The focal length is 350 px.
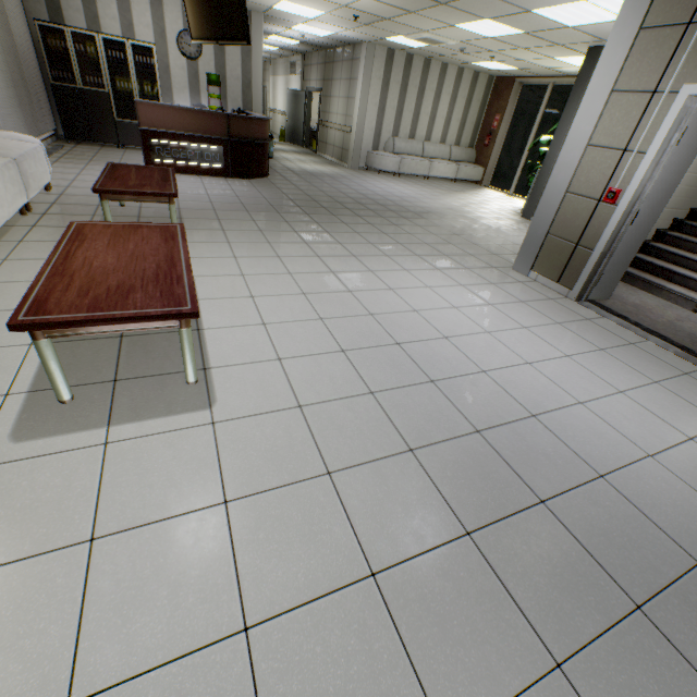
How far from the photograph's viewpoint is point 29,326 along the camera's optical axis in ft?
5.20

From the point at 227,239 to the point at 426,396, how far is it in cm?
338

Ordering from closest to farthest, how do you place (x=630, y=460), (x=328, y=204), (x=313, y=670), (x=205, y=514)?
(x=313, y=670), (x=205, y=514), (x=630, y=460), (x=328, y=204)

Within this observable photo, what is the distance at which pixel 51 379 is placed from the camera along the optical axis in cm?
181

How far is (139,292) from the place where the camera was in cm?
195

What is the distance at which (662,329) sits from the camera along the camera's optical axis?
3975mm

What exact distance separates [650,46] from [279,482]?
5124mm

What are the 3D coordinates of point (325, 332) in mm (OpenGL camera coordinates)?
(-194, 131, -2891)

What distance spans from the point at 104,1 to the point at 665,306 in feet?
40.4

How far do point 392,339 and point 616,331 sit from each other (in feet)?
8.65

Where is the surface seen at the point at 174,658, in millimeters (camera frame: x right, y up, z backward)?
(-559, -997, -1121)

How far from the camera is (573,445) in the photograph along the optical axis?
2.19 metres

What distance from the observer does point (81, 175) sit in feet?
19.7

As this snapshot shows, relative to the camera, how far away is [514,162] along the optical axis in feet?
39.2

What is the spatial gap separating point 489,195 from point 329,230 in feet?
27.0

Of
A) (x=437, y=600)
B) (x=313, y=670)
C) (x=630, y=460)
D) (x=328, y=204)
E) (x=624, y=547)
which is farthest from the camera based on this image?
(x=328, y=204)

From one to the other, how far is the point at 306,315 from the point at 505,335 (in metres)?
1.88

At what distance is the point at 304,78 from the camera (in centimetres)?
1464

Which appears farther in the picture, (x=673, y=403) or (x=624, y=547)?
(x=673, y=403)

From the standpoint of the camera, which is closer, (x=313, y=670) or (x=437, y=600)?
(x=313, y=670)

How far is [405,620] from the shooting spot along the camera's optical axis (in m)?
1.30

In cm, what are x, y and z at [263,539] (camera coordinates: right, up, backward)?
(-36, -80, -146)

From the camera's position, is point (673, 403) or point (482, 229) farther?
point (482, 229)
